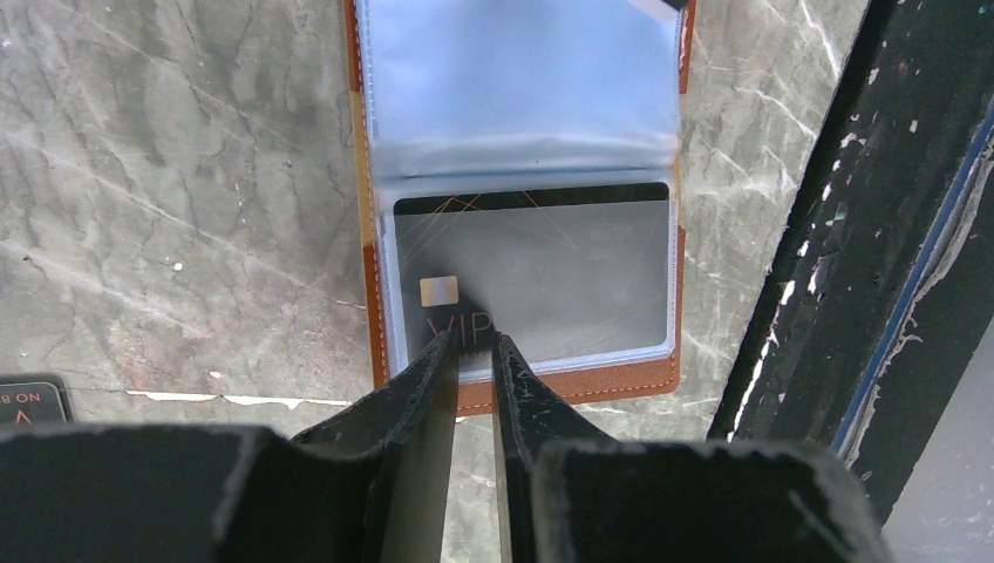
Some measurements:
> Edge to edge, how wide is the black VIP card located at column 539, row 263?
A. 0.090 m B. 0.154 m C. 0.053 m D. 0.263 m
C. 0.053 m
> i need the depth for the black VIP card located at column 539, row 263
A. 0.317 m B. 0.153 m C. 0.074 m
B. 0.153 m
> Give me the longest visible dimension of the black VIP card located at column 539, row 263.
A. 0.042 m B. 0.086 m C. 0.172 m
B. 0.086 m
